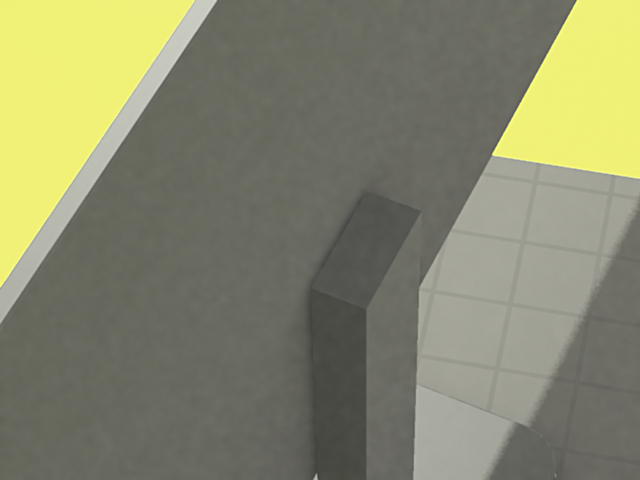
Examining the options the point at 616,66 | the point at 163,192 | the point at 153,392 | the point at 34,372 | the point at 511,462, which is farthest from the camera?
the point at 616,66

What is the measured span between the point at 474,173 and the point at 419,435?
15.1 centimetres

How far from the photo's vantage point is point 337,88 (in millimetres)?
909

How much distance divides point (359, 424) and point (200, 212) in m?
0.25

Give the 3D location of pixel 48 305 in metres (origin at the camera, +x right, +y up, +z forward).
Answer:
(-0.081, -0.020, 0.710)

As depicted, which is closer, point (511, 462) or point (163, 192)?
point (163, 192)

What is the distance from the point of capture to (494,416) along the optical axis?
124.6cm

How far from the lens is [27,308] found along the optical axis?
0.69 metres

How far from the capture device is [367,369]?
998 mm

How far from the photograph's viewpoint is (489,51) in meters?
1.12

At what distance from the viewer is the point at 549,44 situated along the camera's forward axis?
1235 mm

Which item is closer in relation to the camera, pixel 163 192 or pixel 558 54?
pixel 163 192

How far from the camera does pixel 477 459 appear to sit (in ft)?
4.04

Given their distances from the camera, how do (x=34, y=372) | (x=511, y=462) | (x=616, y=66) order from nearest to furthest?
1. (x=34, y=372)
2. (x=511, y=462)
3. (x=616, y=66)

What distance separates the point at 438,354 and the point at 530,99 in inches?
38.46

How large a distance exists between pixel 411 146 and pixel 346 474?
15.4cm

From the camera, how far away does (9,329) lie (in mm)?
688

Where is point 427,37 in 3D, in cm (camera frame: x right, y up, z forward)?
(4.6, 8.6, 100.5)

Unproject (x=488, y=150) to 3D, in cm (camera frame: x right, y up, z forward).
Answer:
(8.5, 4.5, 118.9)

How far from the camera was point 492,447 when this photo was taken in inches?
48.60

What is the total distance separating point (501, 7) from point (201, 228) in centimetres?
33.5

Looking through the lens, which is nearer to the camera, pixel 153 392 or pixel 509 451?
pixel 153 392

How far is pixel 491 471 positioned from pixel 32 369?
0.55m
